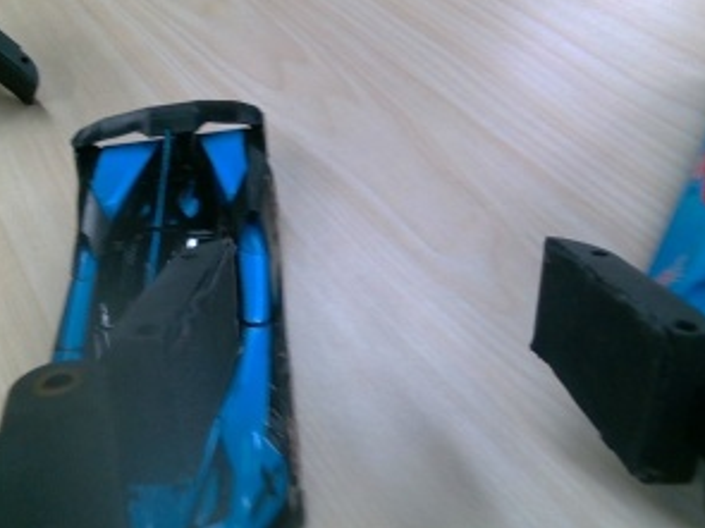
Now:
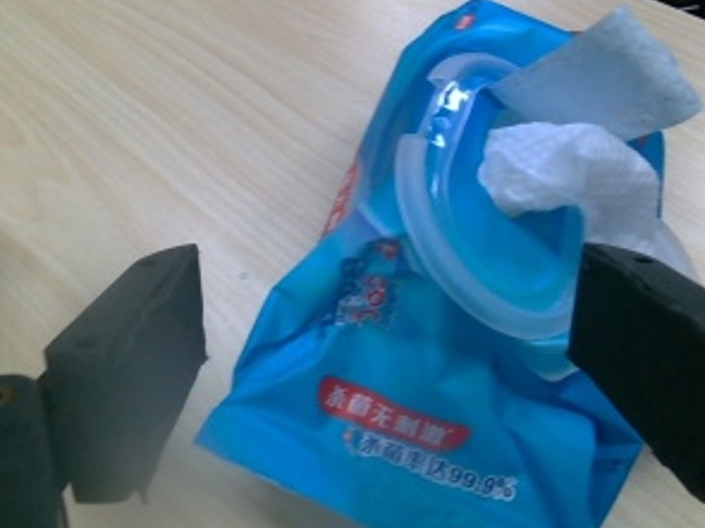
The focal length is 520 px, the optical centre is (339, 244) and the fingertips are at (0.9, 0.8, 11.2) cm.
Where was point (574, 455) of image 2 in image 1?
out of view
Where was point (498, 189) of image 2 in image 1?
out of view
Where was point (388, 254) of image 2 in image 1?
out of view
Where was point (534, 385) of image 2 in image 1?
out of view
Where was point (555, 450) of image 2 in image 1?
out of view
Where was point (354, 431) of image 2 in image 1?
out of view
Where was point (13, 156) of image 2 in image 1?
[298, 73]
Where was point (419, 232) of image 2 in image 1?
out of view
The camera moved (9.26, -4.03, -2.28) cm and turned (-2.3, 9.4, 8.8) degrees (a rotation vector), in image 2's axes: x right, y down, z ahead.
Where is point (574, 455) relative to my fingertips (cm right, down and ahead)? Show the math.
Match in image 1: out of view, so can't triangulate
Depth ≈ 14.5 cm
Right of the camera = (x - centre x) · depth / focal length = (574 - 339) · 14.5 / 520 = 6.6 cm
Down from the camera = (y - centre y) · depth / focal length = (455 - 244) · 14.5 / 520 = 5.9 cm
Offset = (right, down, depth) - fingertips = (6.6, 5.9, 14.5) - (0.9, 0.8, 11.2) = (5.7, 5.1, 3.3) cm
Between the fingers? no
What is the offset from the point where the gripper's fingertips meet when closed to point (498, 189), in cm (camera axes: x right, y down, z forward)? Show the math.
Match in image 1: out of view, so can't triangulate
Depth ≈ 15.3 cm
Right of the camera = (x - centre x) · depth / focal length = (498 - 339) · 15.3 / 520 = 4.7 cm
Down from the camera = (y - centre y) · depth / focal length = (189 - 244) · 15.3 / 520 = -1.6 cm
Offset = (right, down, depth) - fingertips = (4.7, -1.6, 15.3) - (0.9, 0.8, 11.2) = (3.8, -2.4, 4.1) cm
Between the fingers? no
